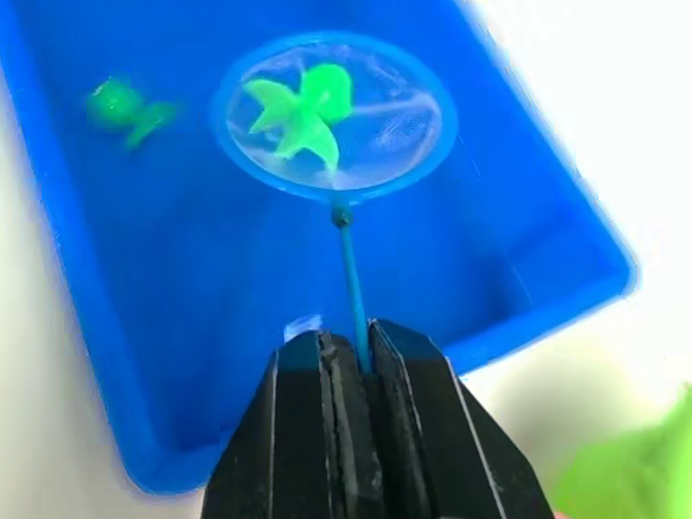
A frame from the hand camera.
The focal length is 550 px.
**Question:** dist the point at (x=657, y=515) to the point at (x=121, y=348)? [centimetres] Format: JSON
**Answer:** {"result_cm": 16.5}

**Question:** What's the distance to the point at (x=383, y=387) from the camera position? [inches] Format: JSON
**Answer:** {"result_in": 3.0}

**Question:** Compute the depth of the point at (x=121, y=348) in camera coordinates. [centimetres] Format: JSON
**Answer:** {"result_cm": 15.4}

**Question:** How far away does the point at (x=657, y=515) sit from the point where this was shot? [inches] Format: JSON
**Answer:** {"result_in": 6.3}

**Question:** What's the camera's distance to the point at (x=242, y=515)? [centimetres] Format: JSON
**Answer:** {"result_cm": 5.6}

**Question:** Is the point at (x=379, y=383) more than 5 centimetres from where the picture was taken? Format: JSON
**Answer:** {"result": true}

